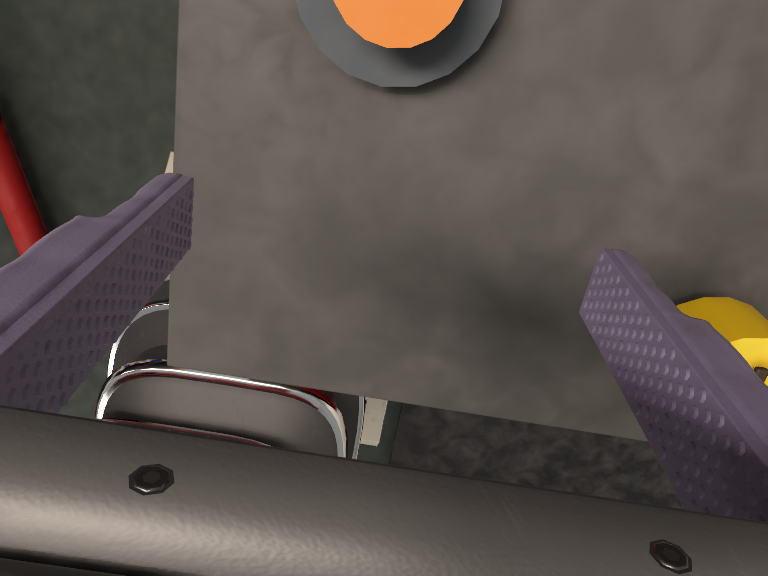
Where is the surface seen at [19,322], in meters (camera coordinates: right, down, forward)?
(-0.063, 0.006, 0.113)

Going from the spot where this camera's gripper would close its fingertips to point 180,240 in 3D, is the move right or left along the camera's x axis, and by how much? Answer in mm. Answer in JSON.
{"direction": "left", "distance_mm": 64}

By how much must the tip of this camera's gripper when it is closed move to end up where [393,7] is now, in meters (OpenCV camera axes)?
(0.001, -0.122, 0.104)

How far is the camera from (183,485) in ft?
0.231

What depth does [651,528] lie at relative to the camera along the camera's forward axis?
0.077m

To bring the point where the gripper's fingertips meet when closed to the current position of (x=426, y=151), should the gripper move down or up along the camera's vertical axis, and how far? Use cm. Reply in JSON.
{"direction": "up", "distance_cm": 7.7}

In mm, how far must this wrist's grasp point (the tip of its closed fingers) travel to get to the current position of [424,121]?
233

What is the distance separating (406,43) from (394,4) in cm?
1.9

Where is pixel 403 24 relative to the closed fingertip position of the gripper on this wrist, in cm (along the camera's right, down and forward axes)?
(0.6, -11.5, 10.7)

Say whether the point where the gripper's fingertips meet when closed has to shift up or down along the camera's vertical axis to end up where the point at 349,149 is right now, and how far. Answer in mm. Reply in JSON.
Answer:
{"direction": "up", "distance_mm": 79}

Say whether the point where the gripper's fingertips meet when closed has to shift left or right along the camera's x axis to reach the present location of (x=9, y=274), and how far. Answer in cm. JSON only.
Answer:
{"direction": "left", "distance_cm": 7.6}

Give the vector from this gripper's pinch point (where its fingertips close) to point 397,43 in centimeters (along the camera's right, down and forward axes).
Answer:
(0.3, -10.7, 11.0)

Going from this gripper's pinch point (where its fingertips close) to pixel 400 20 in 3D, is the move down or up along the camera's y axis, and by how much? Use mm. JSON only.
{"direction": "up", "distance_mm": 116}

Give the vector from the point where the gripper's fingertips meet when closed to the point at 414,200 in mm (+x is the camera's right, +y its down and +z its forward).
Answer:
(18, -47, 234)

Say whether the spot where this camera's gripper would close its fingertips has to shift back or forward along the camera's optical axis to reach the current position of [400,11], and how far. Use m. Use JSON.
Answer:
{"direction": "forward", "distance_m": 0.104}

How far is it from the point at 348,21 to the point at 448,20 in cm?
4.8

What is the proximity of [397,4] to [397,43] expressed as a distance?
0.018 meters

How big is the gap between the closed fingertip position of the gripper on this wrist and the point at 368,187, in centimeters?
23.8

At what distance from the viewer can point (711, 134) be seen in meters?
0.418

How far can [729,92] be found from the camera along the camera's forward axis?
40.7 centimetres
